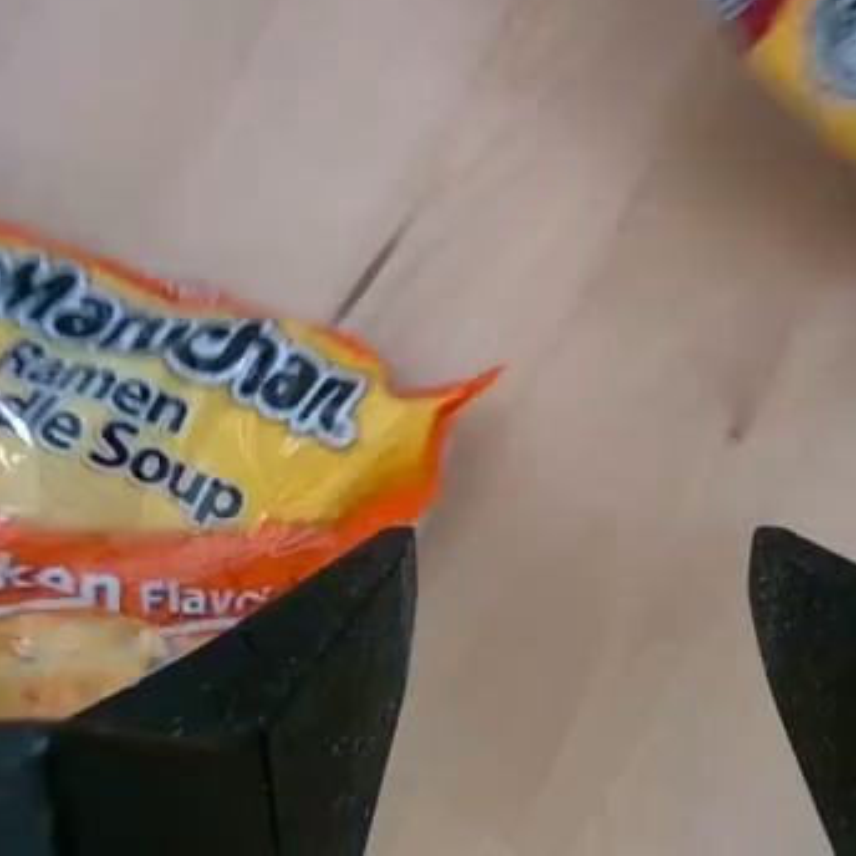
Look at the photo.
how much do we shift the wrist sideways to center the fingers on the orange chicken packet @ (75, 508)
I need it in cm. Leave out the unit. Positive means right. -8.1
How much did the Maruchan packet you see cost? I can't tell the packet's price from this photo.
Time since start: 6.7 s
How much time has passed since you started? 6.7 seconds
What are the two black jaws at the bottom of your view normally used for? Gripping and picking up objects
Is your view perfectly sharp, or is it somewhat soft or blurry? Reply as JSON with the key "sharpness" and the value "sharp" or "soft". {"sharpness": "soft"}
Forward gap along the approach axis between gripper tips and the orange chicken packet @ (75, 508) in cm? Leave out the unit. 2.2
